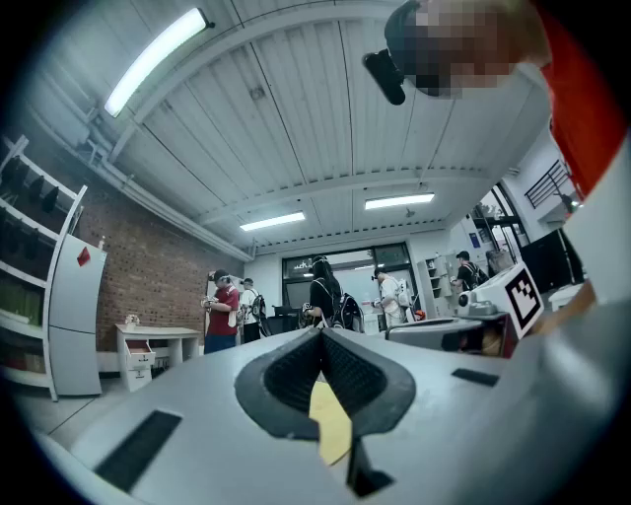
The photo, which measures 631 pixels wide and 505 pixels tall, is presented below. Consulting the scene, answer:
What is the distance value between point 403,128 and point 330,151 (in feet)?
3.182

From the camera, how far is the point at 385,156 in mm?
1763

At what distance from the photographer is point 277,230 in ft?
11.459

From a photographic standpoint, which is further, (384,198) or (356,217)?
(356,217)

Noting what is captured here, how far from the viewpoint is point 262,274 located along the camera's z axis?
158.31 inches

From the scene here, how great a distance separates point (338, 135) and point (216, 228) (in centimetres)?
318.0

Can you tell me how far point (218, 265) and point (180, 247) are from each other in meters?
1.072

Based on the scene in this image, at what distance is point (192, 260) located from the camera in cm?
252.4

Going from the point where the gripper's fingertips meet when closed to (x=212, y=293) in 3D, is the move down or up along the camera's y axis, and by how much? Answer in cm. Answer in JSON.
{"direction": "down", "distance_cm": 80.6}

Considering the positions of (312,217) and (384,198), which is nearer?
(384,198)

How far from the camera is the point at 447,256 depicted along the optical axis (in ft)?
8.933

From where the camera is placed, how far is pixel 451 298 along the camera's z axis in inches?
102.78

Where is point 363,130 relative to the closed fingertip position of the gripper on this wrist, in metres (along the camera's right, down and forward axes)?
(0.551, -1.502, 1.321)

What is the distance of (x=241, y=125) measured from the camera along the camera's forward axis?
125.1cm

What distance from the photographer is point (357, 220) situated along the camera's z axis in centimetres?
331.9

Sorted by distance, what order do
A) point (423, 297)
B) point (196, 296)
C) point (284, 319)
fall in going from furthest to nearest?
point (423, 297) > point (196, 296) > point (284, 319)

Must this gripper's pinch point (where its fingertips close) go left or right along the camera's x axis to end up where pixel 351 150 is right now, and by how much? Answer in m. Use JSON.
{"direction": "right", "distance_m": 0.453}

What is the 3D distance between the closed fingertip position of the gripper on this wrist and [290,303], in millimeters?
4110

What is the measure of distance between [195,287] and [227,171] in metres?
2.313

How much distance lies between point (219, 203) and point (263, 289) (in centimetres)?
244.3

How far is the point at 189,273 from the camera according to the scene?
7.879 feet

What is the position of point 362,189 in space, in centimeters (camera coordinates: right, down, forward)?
(79.5, -108.4, 239.2)

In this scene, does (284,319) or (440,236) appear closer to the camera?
(284,319)

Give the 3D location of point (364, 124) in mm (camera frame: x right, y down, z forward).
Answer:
(553, -1471, 1354)

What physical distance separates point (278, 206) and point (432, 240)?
3.989 metres

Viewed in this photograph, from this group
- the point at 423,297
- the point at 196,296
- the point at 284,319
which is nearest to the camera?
the point at 284,319

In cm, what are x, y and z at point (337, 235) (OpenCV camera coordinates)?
(56.9, -46.1, 388.7)
